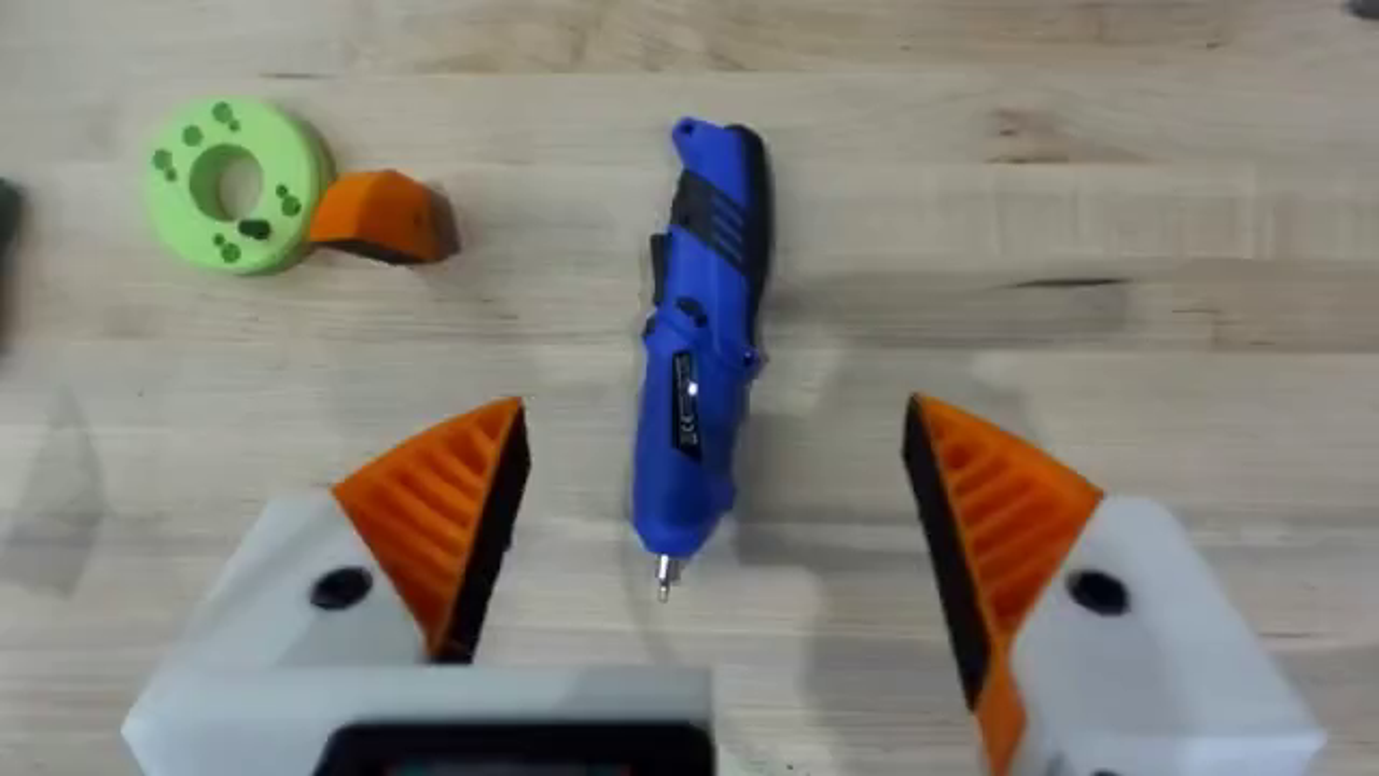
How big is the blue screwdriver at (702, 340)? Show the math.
Physical span ≈ 20.0 cm
Endpoints: (683, 561), (722, 127)
Apparent span = √((722 − 683)² + (561 − 127)²) = 436 px
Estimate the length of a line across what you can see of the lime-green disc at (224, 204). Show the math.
Physical span ≈ 8.5 cm
Endpoints: (201, 264), (264, 103)
Apparent span = √((264 − 201)² + (264 − 103)²) = 173 px
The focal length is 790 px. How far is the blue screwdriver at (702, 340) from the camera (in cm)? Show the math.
Distance = focal length × physical span ÷ apparent span = 790 × 20.0 ÷ 436 = 36.2 cm
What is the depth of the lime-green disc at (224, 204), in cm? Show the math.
Distance = focal length × physical span ÷ apparent span = 790 × 8.5 ÷ 173 = 38.8 cm
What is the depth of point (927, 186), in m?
0.387
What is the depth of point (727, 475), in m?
0.363
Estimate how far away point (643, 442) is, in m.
0.362
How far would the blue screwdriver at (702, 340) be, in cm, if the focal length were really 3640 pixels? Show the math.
Distance = focal length × physical span ÷ apparent span = 3640 × 20.0 ÷ 436 = 167.0 cm
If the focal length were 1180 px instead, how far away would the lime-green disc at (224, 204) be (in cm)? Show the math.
Distance = focal length × physical span ÷ apparent span = 1180 × 8.5 ÷ 173 = 58.0 cm
